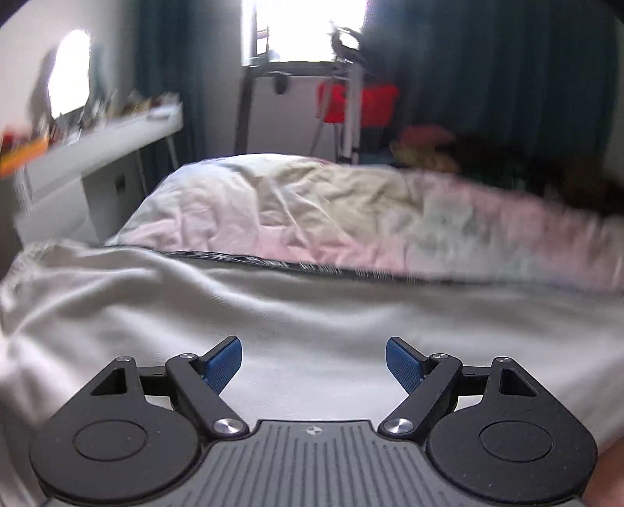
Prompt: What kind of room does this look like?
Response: A bedroom

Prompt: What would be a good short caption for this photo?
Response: Robot gripper facing pale rumpled fabric

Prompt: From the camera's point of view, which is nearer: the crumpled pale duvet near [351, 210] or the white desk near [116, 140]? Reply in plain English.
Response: Looking at the crumpled pale duvet near [351, 210] and the white desk near [116, 140], what sits nearer the lens is the crumpled pale duvet.

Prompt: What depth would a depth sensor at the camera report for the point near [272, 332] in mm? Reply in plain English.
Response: The point near [272, 332] lies at roughly 241 mm from the camera.

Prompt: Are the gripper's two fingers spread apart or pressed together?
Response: Spread apart

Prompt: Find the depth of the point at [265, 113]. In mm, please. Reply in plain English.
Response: The distance from the camera to the point at [265, 113] comes out to 1497 mm.

